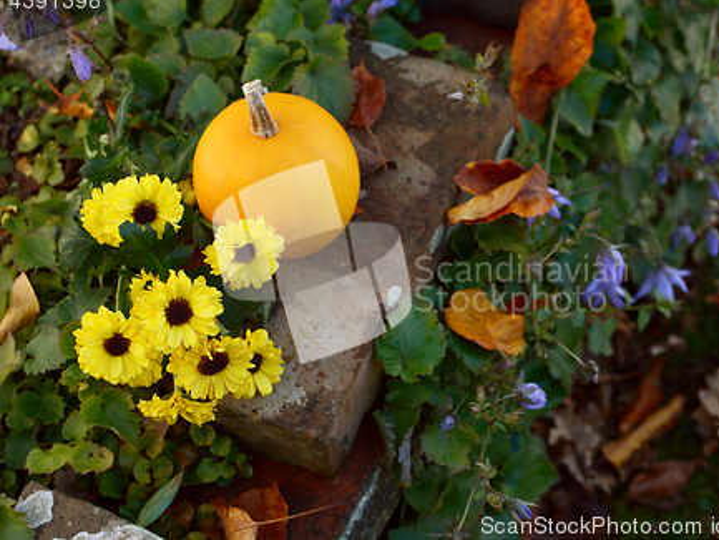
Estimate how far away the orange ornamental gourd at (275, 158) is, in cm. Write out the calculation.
Edges: (201, 135), (357, 207)
Real span ~ 9.6 cm
Apparent span = sqrt((357 - 201)**2 + (207 - 135)**2) = 172 px
Focal length ~ 1860 px
Distance = focal length * real span / apparent span = 1860 * 9.6 / 172 = 103.8 cm
